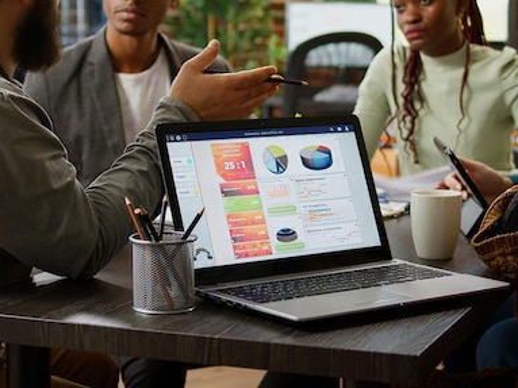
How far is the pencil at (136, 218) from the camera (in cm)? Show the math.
Edges: (126, 196), (144, 240)
Actual span across the view ≈ 6.8 cm
Span in the image = √((144 − 126)² + (240 − 196)²) = 48 px
Focal length ≈ 1710 px
Depth = focal length × actual span ÷ span in the image = 1710 × 6.8 ÷ 48 = 242.2 cm
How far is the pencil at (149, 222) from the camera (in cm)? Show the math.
Edges: (137, 207), (157, 242)
Actual span across the view ≈ 5.9 cm
Span in the image = √((157 − 137)² + (242 − 207)²) = 40 px
Depth = focal length × actual span ÷ span in the image = 1710 × 5.9 ÷ 40 = 252.2 cm
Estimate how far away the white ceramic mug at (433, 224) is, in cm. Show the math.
Edges: (436, 189), (436, 260)
Actual span across the view ≈ 11.9 cm
Span in the image = 260 − 189 = 71 px
Depth = focal length × actual span ÷ span in the image = 1710 × 11.9 ÷ 71 = 286.6 cm
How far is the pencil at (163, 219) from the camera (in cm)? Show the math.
Edges: (166, 195), (160, 238)
Actual span across the view ≈ 6.4 cm
Span in the image = √((166 − 160)² + (238 − 195)²) = 43 px
Depth = focal length × actual span ÷ span in the image = 1710 × 6.4 ÷ 43 = 254.5 cm
